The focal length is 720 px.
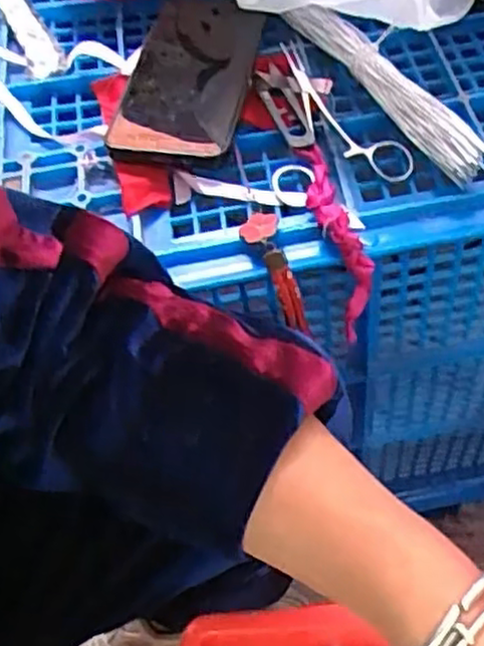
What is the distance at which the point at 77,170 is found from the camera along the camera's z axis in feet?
1.542

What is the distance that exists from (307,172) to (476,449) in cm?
38.8

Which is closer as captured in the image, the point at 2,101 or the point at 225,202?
the point at 225,202

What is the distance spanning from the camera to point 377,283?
1.546 ft

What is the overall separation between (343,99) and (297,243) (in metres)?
0.130

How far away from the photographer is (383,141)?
0.459 m

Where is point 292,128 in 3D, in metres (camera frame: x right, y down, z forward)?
(0.034, -0.126, 0.470)

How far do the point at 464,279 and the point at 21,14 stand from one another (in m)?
0.376

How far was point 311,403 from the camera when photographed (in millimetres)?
301

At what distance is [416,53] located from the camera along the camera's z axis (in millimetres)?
520

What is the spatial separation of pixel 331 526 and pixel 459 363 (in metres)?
0.324

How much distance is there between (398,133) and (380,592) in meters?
0.303

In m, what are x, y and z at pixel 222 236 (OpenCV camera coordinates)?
(-0.011, -0.051, 0.435)

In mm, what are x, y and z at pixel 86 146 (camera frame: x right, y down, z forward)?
(-98, -113, 477)

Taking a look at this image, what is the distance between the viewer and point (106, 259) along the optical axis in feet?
1.081

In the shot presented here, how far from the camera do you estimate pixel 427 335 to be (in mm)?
524

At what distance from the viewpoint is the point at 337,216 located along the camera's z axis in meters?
0.405

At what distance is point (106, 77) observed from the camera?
52.6 cm

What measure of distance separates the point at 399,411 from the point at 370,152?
0.770 feet
